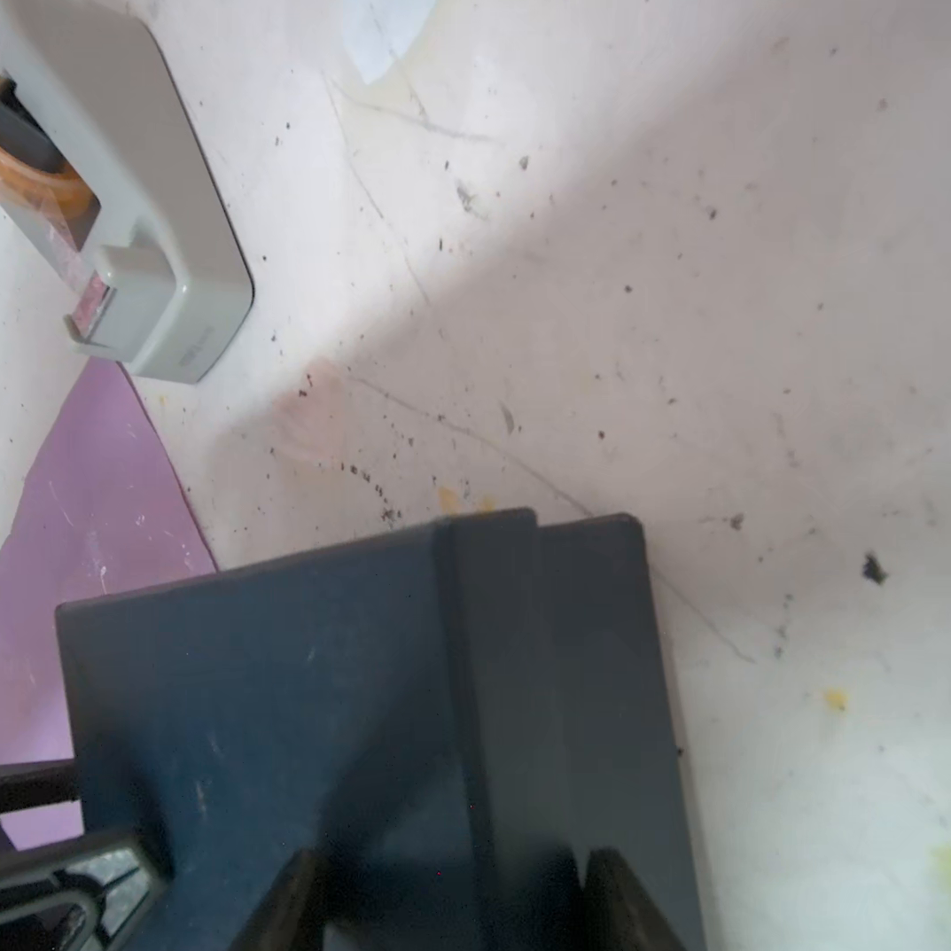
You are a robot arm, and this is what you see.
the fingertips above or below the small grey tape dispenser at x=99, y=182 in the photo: Below.
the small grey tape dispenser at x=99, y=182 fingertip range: 8.2 in.
